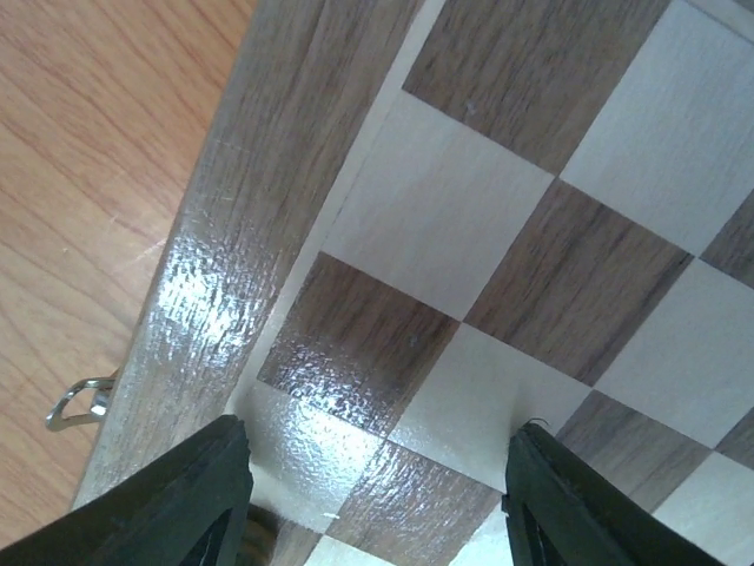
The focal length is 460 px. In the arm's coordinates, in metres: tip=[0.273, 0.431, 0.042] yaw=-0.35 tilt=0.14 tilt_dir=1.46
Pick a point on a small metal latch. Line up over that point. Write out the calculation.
Small metal latch: pixel (55, 421)
Where the gripper would land: (383, 441)
Gap right in the image ≈ -0.074 m
Gap up in the image ≈ -0.001 m
Image right, in the arm's axes = (cos(yaw), sin(yaw)) = (cos(-0.35), sin(-0.35)) = (0.939, -0.343)
Image up, in the arm's axes = (-sin(yaw), cos(yaw)) = (0.343, 0.939)
Move = gap right × image right + gap up × image up = -0.074 × (0.939, -0.343) + (-0.001) × (0.343, 0.939) = (-0.070, 0.024) m
Target = tip + move = (0.273, 0.431) + (-0.070, 0.024) = (0.203, 0.455) m
Distance to move = √((-0.070)² + 0.024²) = 0.074 m
Already lined up (within 0.02 m)? 0.074 ≥ 0.02, so no
